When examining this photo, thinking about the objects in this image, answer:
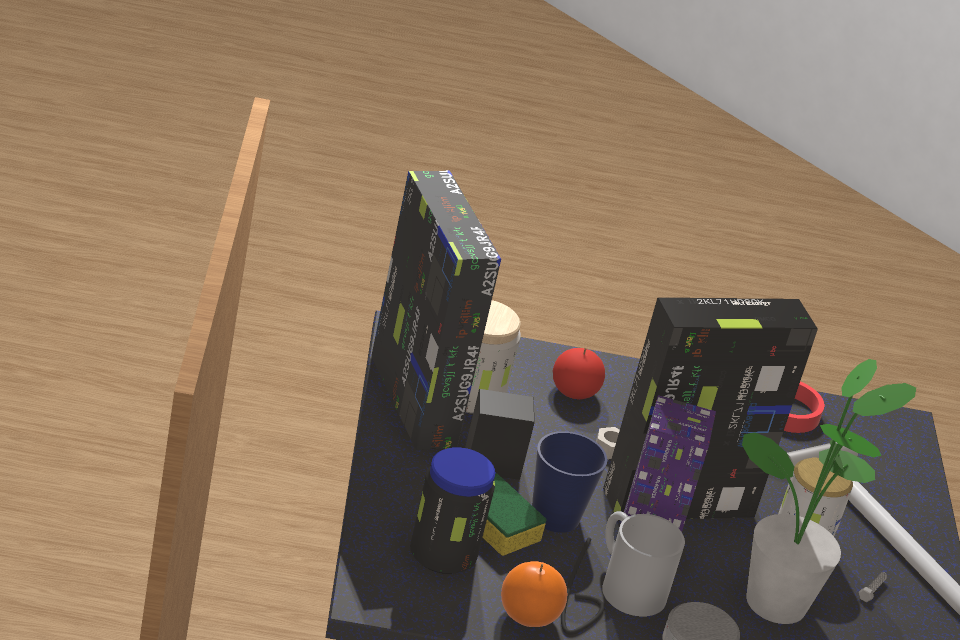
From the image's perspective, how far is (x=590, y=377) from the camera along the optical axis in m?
2.858

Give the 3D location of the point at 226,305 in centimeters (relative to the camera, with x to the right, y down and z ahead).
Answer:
(-30.6, -1.8, 265.2)

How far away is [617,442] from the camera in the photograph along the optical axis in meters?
2.702

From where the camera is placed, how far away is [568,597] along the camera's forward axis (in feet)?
8.398

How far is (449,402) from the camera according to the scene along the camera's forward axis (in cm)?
271.0

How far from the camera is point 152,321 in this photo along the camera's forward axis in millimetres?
4465

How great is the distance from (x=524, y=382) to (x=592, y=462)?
0.886ft

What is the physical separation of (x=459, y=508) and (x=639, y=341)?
228.7 centimetres

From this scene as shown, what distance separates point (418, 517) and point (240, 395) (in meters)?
1.822

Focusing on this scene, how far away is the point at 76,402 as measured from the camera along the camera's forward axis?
165.39 inches

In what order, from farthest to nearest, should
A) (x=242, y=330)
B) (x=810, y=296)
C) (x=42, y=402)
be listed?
(x=810, y=296) > (x=242, y=330) > (x=42, y=402)

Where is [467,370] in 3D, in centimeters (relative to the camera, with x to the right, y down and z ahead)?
(-1.5, 6.2, 268.8)

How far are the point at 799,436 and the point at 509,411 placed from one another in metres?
0.457

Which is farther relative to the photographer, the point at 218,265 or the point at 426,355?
the point at 426,355

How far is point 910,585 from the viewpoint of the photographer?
2.705 metres

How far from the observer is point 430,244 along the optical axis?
2664 millimetres

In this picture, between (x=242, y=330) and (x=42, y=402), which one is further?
(x=242, y=330)
